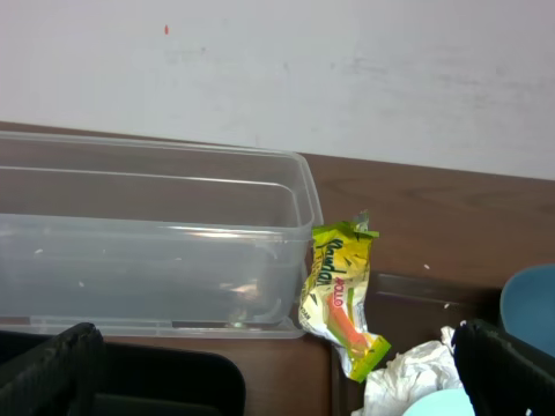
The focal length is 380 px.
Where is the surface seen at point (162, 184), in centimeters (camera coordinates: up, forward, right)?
(2.3, 36.7, -11.2)

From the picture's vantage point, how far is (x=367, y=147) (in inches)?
23.93

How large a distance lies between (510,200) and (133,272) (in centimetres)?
52.0

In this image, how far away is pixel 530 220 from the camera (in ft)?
1.63

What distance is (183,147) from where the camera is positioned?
0.35 m

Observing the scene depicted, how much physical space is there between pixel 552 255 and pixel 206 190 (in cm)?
39.9

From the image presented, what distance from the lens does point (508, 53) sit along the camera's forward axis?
0.52 m

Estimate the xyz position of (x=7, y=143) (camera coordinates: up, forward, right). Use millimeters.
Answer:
(59, 340, -247)

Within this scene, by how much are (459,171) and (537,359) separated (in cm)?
60.7

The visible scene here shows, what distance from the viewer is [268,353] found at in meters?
0.28

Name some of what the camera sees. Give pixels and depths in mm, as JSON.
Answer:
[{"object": "wrapper", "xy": [340, 295], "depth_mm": 266}]

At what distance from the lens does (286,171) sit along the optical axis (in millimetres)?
351

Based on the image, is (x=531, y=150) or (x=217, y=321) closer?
(x=217, y=321)

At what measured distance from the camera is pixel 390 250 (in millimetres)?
411

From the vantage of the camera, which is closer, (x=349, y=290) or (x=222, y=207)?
(x=349, y=290)

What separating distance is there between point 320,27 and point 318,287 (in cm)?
40.2

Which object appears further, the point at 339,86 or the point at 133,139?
the point at 133,139

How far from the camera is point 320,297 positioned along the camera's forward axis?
26.4 cm
